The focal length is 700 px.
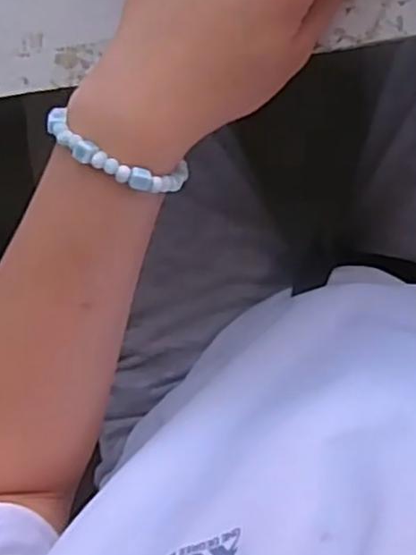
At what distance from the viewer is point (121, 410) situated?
54.2 cm

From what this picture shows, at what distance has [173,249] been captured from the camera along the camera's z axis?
0.505 metres

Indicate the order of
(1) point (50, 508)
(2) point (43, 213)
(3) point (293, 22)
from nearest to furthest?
(3) point (293, 22), (2) point (43, 213), (1) point (50, 508)

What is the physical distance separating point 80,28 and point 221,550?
0.802 feet

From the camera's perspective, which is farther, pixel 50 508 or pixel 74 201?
pixel 50 508

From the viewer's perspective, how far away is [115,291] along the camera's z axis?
0.342 metres

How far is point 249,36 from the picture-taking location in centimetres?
27.8

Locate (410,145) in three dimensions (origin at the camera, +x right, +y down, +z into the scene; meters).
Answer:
(0.147, -0.097, 0.492)

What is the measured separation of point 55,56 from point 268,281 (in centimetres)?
26.8

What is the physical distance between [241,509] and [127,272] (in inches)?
4.83

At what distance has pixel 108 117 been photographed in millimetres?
294

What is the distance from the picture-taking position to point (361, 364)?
373 mm

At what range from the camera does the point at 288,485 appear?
281 millimetres

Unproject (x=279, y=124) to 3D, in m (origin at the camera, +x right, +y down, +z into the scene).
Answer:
(0.059, -0.125, 0.559)

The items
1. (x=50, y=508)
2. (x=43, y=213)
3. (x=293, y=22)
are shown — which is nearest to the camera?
(x=293, y=22)

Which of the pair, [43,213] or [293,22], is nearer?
[293,22]

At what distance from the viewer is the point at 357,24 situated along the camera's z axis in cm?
32.8

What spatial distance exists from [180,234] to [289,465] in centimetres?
24.0

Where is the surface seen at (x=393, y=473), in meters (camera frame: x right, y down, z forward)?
(0.070, 0.073, 0.268)

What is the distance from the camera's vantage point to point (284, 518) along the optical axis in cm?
26.3

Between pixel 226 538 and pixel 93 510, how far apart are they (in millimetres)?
89

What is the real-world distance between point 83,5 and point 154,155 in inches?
4.07

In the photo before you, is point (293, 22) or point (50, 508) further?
point (50, 508)
